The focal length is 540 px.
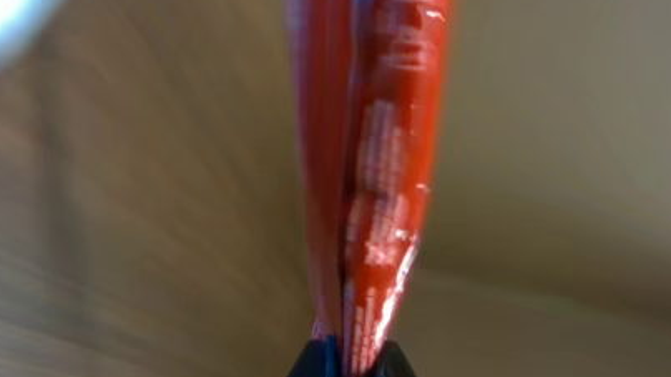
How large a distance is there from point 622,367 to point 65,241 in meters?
0.751

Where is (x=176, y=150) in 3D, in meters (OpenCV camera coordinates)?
(-0.088, -0.021, 0.301)

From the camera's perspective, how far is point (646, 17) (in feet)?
0.902

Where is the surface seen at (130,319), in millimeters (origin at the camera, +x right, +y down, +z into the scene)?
(-106, 68, 286)

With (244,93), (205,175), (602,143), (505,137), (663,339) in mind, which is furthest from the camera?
(663,339)

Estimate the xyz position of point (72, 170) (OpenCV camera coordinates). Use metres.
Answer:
(-0.113, -0.008, 0.235)

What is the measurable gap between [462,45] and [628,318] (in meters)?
0.591

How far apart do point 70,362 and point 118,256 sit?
5.2 cm

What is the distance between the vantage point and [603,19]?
28.4cm

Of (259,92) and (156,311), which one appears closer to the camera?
(156,311)

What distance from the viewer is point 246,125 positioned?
1.207 feet

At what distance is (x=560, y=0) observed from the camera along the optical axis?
0.920ft

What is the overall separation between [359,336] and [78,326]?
0.214 m

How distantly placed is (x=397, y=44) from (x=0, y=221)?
7.59 inches

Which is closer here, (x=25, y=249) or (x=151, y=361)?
(x=25, y=249)

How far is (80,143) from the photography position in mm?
237

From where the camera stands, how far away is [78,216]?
0.795ft

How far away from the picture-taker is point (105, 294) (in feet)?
0.873

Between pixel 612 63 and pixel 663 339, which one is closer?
pixel 612 63

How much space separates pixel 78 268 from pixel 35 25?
10.6 centimetres

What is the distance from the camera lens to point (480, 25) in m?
0.316

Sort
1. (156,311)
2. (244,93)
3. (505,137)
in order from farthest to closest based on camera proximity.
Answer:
(505,137), (244,93), (156,311)

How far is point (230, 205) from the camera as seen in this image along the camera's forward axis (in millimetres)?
366
